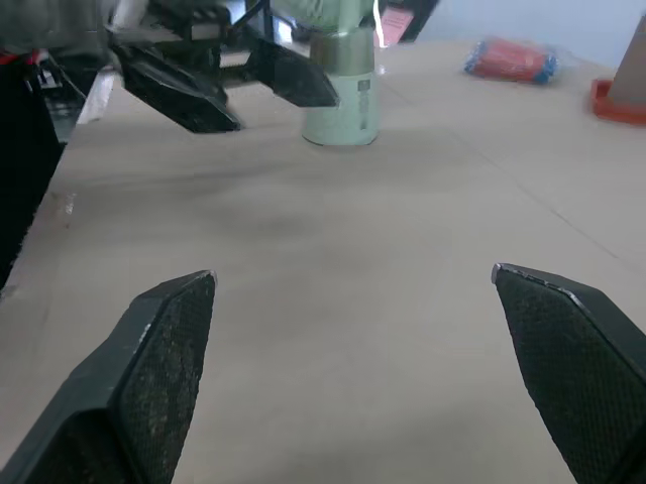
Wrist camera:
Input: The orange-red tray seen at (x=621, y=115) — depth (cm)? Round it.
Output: About 42 centimeters
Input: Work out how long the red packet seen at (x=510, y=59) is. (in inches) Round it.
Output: About 5 inches
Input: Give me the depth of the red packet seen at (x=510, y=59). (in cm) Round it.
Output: About 52 centimeters
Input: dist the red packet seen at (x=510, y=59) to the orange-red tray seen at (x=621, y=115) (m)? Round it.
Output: About 0.17 meters
